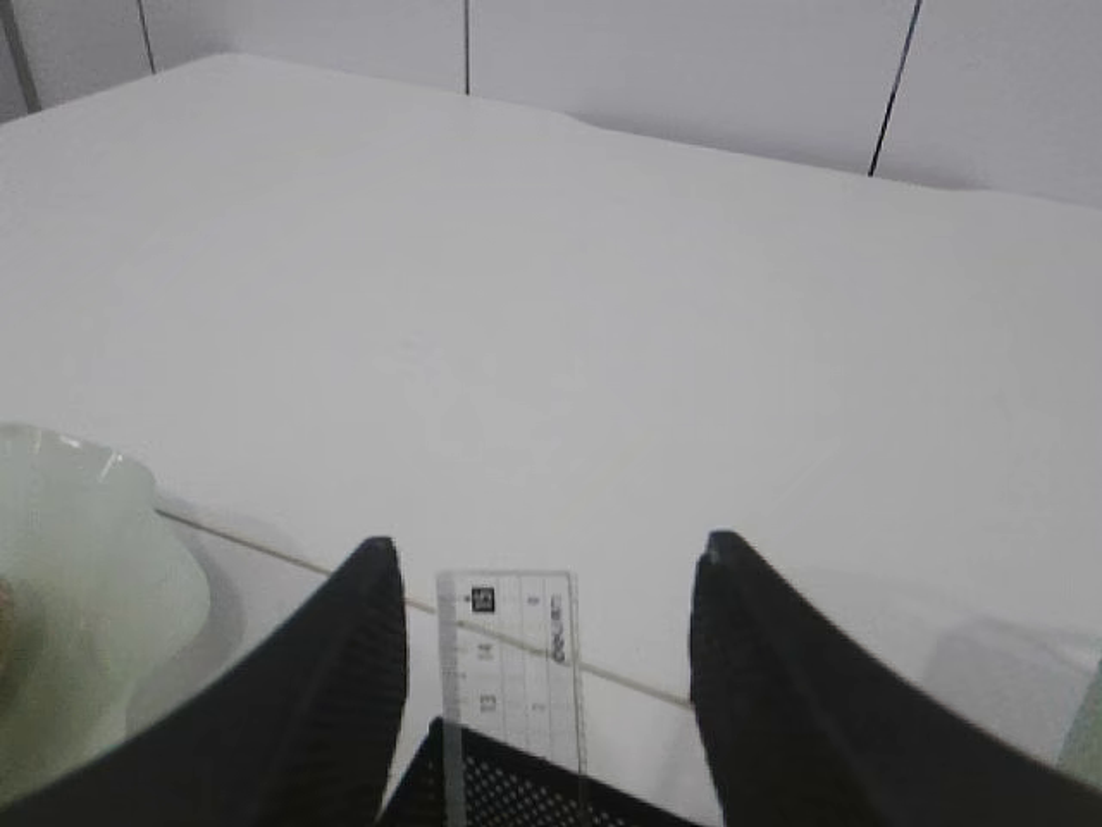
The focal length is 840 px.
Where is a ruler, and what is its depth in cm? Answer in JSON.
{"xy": [510, 676], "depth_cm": 16.7}
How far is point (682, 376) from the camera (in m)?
0.471
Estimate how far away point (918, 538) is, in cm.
37.6
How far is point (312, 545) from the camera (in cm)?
35.7
